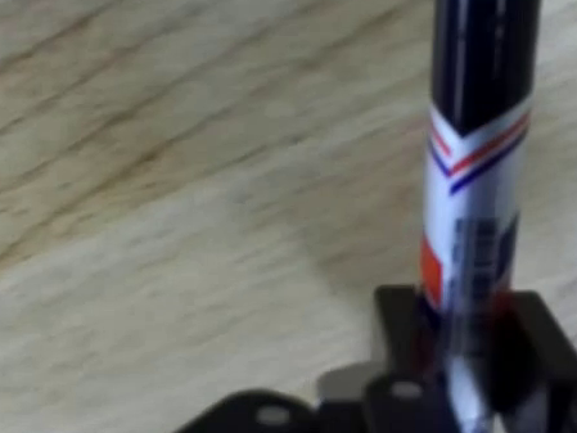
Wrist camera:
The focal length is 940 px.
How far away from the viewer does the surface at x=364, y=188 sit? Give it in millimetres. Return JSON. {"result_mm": 185}
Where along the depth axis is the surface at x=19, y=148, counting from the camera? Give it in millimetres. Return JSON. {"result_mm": 187}
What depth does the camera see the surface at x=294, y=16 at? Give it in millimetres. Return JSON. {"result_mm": 175}
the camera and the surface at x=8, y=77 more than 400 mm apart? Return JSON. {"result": false}
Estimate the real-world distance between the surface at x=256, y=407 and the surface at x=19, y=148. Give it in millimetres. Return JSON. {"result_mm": 91}
